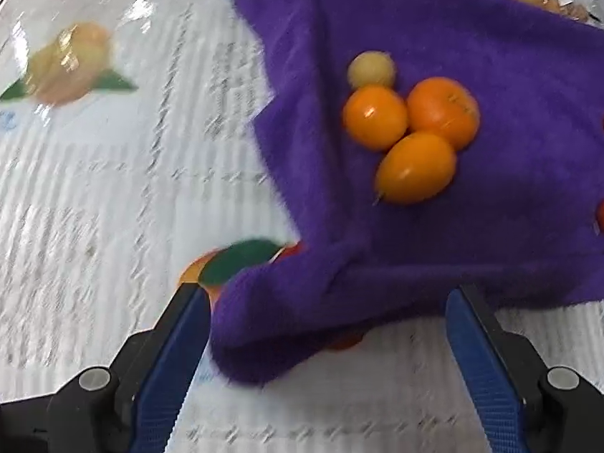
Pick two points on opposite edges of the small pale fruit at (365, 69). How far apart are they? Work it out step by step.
Real span ≈ 2.6 cm
Endpoints: (347, 70), (395, 69)
Apparent span = √((395 − 347)² + (70 − 69)²) = 48 px
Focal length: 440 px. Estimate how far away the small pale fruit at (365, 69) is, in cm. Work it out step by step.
Distance from the camera = focal length × real span ÷ apparent span = 440 × 2.6 ÷ 48 = 23.8 cm
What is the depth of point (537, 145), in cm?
26.2
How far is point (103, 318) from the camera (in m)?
0.163
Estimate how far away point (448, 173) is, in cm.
21.0
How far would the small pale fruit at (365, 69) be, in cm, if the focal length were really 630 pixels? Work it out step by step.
Distance from the camera = focal length × real span ÷ apparent span = 630 × 2.6 ÷ 48 = 34.1 cm
